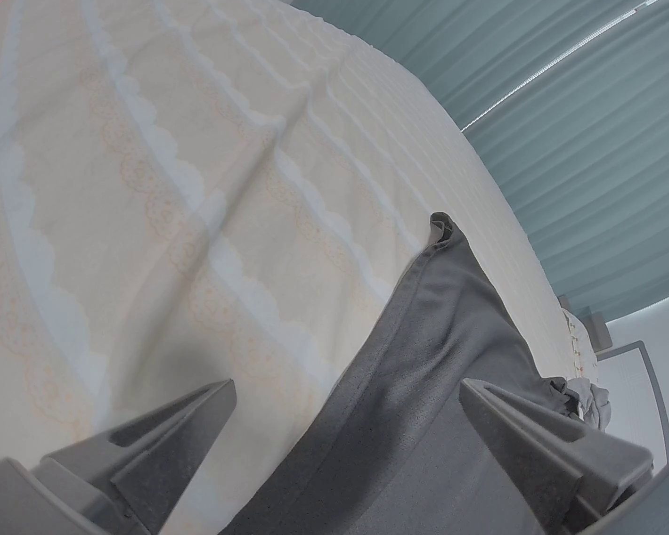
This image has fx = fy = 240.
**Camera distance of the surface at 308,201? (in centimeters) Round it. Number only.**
16

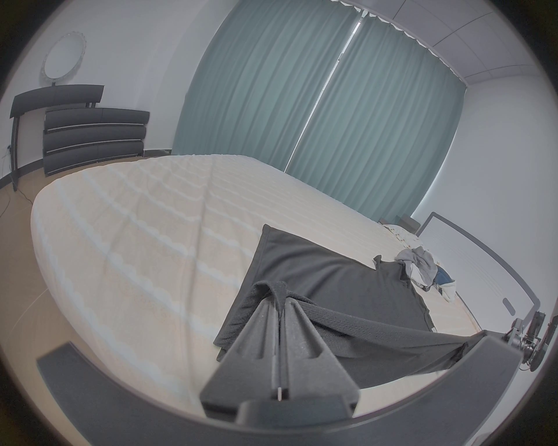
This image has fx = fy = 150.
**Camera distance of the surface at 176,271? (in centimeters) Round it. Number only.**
17

